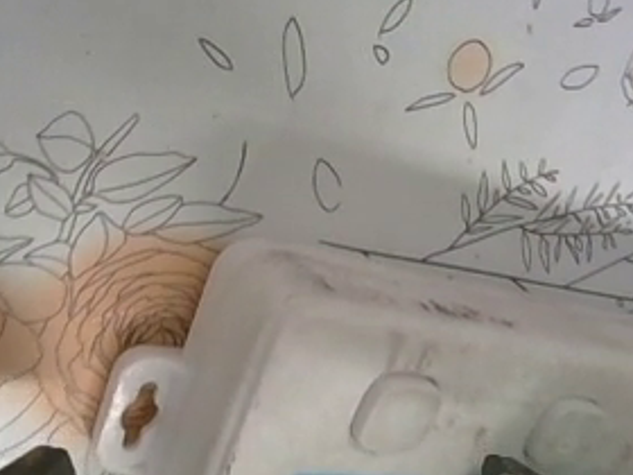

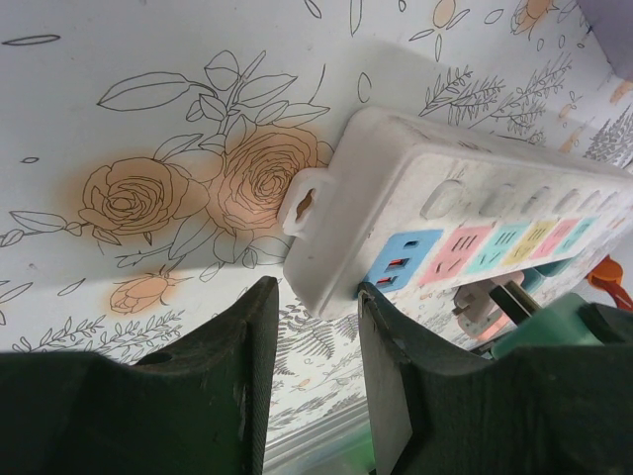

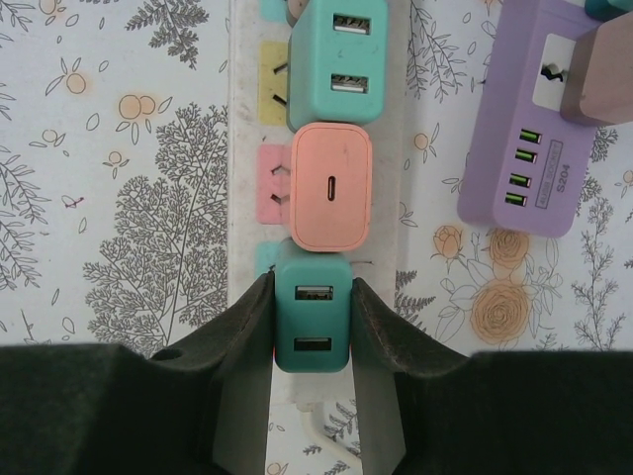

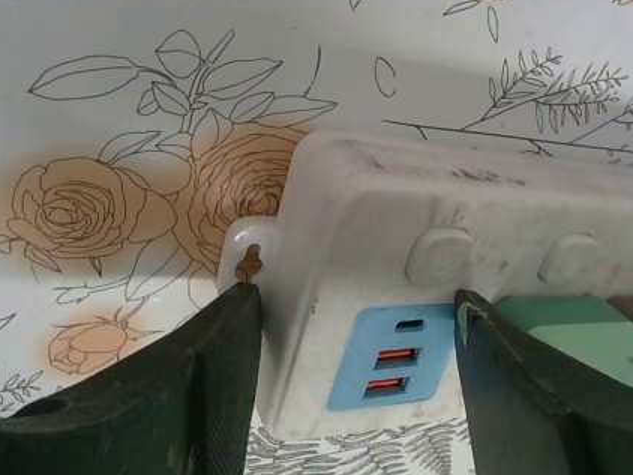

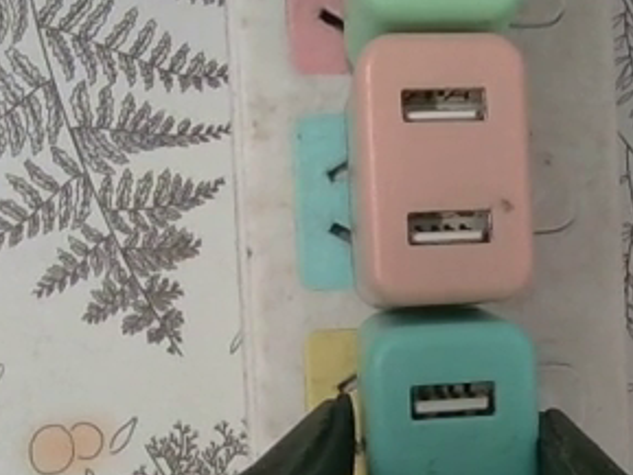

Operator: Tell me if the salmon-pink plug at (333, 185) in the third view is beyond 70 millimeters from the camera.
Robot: yes
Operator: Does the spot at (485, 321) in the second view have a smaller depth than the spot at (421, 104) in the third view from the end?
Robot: no
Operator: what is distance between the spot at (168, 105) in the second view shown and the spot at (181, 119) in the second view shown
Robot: 5 millimeters
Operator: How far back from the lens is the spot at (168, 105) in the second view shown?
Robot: 94 millimeters
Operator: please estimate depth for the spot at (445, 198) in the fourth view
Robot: 127 millimeters
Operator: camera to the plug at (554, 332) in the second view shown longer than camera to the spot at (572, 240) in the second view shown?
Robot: no
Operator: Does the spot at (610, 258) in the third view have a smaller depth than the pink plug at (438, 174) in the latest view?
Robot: no
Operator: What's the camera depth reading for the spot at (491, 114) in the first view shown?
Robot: 176 millimeters
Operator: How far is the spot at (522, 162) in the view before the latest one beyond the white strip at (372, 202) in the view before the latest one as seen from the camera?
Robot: 37 millimeters
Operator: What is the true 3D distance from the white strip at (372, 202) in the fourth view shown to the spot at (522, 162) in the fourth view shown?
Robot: 59 millimeters
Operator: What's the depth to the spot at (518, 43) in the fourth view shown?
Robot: 147 millimeters
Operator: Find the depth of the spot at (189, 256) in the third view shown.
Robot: 194 millimeters
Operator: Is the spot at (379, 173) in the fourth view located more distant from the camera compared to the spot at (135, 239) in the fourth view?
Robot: no
